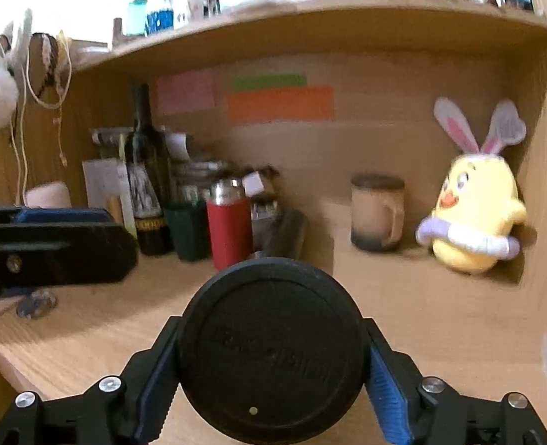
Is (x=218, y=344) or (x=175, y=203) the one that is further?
(x=175, y=203)

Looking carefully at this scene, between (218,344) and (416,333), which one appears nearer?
(218,344)

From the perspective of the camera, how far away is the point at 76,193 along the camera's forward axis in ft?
1.72

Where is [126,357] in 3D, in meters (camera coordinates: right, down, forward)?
(-0.149, 0.134, 0.265)

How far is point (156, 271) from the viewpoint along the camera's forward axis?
45.8cm

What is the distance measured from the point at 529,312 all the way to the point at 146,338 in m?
0.48

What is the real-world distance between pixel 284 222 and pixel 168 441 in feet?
1.17

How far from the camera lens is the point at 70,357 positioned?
25.3 cm

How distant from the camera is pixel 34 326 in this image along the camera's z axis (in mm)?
298

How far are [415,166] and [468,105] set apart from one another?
0.15 metres

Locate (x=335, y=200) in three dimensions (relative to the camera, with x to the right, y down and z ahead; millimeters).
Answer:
(117, -41, 575)

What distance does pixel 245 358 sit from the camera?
3.54 inches

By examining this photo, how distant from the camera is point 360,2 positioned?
0.876ft

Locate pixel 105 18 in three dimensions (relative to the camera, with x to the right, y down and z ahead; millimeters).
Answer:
(-413, -524, 562)

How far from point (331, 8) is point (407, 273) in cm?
37.0

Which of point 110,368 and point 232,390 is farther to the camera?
point 110,368

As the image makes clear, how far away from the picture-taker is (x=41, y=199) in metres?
0.38

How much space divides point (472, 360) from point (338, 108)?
45.1cm

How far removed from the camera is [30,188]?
41.3 cm

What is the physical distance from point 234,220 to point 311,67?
0.32 m

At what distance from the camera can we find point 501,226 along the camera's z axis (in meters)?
0.33

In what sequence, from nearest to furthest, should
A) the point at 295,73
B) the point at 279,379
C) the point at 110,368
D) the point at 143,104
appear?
the point at 279,379 < the point at 110,368 < the point at 143,104 < the point at 295,73

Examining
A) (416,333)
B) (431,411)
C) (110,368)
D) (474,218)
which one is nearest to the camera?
(431,411)
